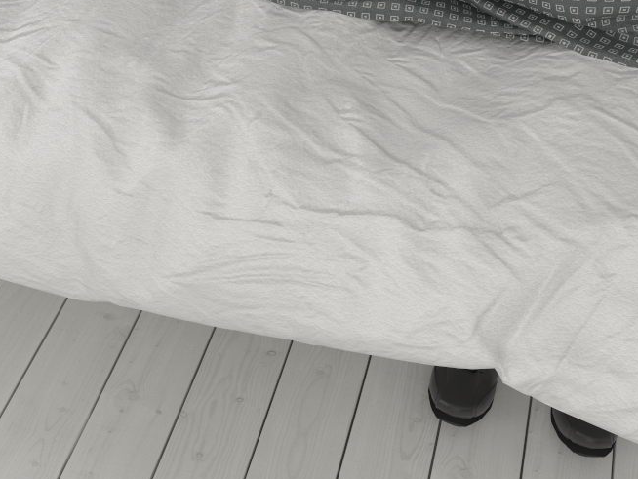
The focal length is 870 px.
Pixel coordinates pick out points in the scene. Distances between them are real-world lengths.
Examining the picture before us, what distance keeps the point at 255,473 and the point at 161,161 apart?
55 centimetres

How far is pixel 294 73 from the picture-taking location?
1235mm

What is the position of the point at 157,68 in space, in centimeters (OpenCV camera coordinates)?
(-23, -25, 125)

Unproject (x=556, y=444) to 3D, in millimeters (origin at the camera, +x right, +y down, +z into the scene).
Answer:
(395, 340, 1439)

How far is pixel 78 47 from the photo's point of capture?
1.27 meters

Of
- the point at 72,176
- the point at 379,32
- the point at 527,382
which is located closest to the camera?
the point at 527,382

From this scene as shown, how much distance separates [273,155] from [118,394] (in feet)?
1.93

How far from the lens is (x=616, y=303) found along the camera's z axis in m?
1.09

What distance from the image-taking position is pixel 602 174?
111cm

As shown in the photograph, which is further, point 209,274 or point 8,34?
point 8,34

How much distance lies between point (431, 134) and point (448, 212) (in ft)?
0.41

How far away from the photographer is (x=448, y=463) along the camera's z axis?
1423 millimetres

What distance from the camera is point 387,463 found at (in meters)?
1.43

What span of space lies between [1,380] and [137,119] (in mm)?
605

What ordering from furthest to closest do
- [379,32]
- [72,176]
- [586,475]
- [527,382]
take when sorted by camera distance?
1. [586,475]
2. [379,32]
3. [72,176]
4. [527,382]

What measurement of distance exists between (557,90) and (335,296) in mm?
427

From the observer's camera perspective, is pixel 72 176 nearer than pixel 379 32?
Yes

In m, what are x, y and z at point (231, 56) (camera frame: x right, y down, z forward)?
(-0.13, -0.27, 1.27)

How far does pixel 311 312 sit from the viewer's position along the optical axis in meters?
1.15

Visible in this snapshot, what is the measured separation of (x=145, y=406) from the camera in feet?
4.93

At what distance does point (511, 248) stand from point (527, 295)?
0.06 metres

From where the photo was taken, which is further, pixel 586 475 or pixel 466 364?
pixel 586 475

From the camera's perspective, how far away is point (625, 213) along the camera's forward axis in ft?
3.53
